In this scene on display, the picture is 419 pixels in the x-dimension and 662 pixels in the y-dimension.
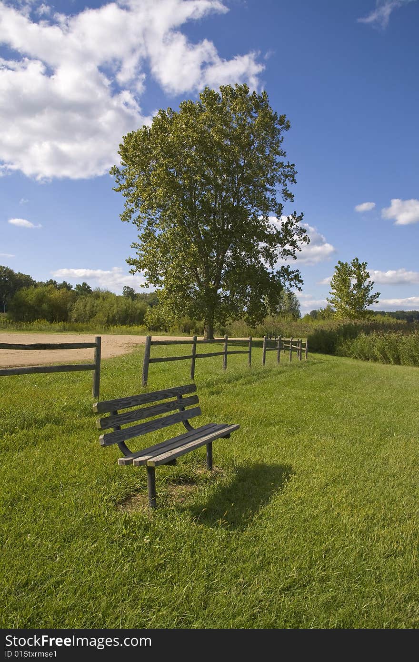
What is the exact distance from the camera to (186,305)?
26.4m

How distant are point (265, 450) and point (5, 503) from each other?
3.32m

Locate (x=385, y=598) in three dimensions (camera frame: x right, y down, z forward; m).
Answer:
(1.21, 1.83, 2.70)

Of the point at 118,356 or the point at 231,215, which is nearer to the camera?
the point at 118,356

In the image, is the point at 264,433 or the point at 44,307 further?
the point at 44,307

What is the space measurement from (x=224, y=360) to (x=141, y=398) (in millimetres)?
8524

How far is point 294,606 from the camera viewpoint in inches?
102

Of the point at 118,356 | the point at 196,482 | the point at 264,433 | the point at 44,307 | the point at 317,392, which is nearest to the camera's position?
the point at 196,482

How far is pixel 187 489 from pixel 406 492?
8.13 feet

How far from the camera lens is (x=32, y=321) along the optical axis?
155 feet

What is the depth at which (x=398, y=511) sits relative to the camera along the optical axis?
398 centimetres

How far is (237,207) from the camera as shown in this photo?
27031 millimetres

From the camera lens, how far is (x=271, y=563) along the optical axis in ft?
9.86

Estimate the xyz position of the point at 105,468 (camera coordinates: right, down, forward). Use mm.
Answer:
(-1214, 1616, 4633)

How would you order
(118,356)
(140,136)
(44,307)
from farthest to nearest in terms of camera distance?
1. (44,307)
2. (140,136)
3. (118,356)

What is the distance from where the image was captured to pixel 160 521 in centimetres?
354

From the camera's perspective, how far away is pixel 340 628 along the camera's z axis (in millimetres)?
2459

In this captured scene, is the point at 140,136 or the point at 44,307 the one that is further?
the point at 44,307

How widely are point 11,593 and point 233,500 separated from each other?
6.88ft

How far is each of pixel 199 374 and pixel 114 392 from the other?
4.09 meters

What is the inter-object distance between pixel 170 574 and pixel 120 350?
59.4ft

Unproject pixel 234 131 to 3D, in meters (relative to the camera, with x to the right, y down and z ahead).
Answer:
(1.73, -13.55, 26.86)

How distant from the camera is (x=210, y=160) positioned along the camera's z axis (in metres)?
26.4
